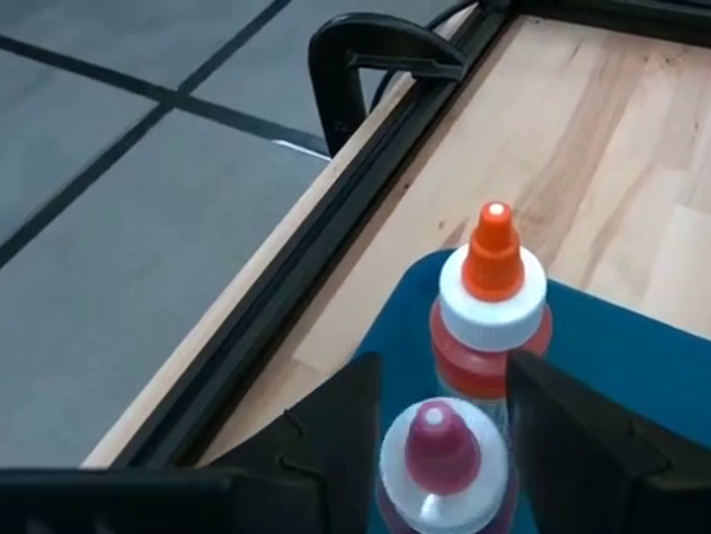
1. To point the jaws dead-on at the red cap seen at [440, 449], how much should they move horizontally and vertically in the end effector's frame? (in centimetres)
Left: 0.2 cm / down: 1.1 cm
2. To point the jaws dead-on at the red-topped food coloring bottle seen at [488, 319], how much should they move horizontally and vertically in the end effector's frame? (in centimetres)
Right: 1.1 cm / up: 0.7 cm
